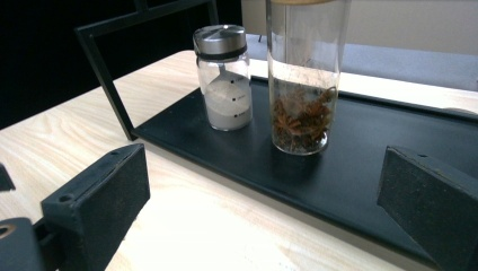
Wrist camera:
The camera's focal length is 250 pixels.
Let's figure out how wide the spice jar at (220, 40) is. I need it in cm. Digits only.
5.3
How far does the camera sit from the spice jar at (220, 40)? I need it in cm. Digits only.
23.4
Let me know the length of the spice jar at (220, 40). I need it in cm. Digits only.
11.6
